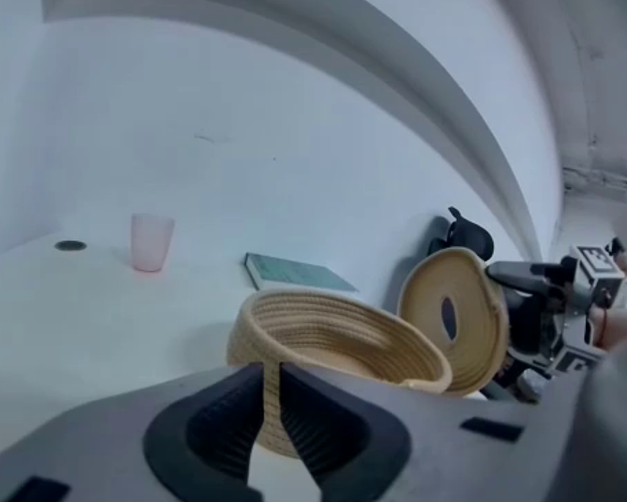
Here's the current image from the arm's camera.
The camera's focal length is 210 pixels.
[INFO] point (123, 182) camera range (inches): 13.1
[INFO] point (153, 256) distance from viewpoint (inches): 11.3
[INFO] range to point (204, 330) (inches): 8.9
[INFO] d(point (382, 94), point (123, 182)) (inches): 30.6
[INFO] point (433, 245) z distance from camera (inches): 27.9
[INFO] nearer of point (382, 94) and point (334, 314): point (334, 314)
